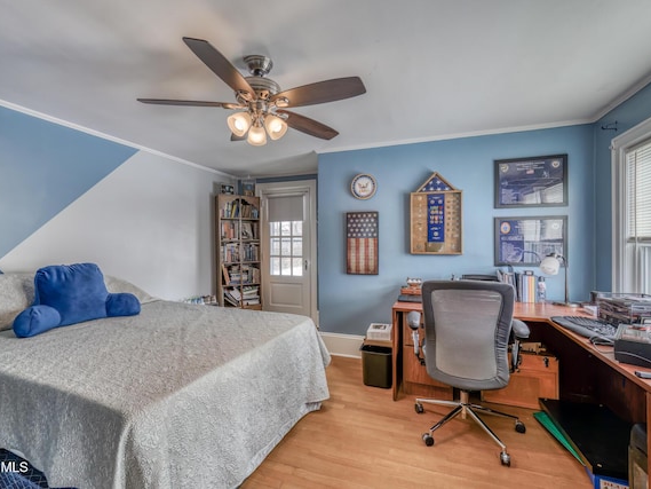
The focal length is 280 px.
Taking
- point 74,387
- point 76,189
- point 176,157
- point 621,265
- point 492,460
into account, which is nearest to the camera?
point 74,387

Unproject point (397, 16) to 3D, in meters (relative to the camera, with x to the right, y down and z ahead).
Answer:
(0.34, -1.08, 1.32)

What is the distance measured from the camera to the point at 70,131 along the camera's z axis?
2570 millimetres

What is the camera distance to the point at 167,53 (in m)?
1.58

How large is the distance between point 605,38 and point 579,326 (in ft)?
5.26

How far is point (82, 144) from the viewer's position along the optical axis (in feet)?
8.70

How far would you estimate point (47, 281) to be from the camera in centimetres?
205

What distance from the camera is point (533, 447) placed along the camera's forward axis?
1.74m

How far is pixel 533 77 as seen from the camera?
179 cm

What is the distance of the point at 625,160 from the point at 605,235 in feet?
1.98

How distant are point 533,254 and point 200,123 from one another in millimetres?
3260

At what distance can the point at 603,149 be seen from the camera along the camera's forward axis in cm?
228

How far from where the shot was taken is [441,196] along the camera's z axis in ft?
9.28

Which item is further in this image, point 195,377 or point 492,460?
point 492,460

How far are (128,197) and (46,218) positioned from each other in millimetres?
712

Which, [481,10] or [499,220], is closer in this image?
[481,10]

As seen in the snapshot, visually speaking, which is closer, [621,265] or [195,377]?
[195,377]

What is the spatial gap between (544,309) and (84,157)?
4.19 meters

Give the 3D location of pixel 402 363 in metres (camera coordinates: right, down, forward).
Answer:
(0.69, 1.06, 2.48)

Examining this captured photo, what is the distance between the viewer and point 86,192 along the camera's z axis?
8.77ft

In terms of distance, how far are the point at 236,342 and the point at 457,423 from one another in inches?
65.5

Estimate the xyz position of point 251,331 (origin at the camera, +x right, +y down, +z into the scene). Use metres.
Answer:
(-0.48, 0.57, 1.86)

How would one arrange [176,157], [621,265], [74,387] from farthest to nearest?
1. [176,157]
2. [621,265]
3. [74,387]
